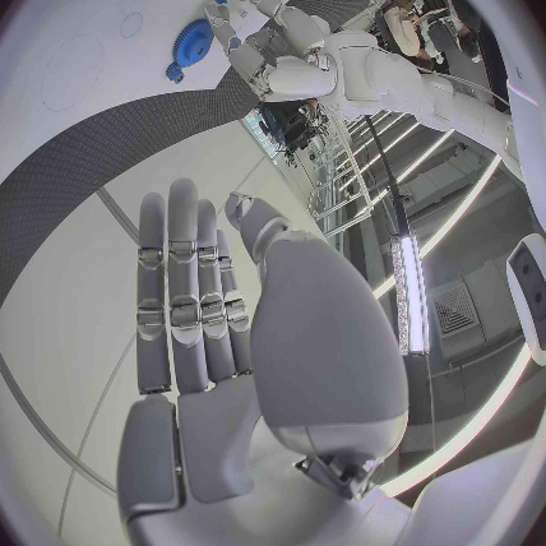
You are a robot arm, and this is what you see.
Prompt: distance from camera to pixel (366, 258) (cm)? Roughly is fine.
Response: 218 cm

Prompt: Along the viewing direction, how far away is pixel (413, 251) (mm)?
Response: 506 mm

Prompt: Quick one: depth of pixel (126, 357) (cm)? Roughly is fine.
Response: 75 cm

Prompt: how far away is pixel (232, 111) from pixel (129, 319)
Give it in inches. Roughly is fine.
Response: 40 in

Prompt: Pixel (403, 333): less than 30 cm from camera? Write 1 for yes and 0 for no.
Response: 0

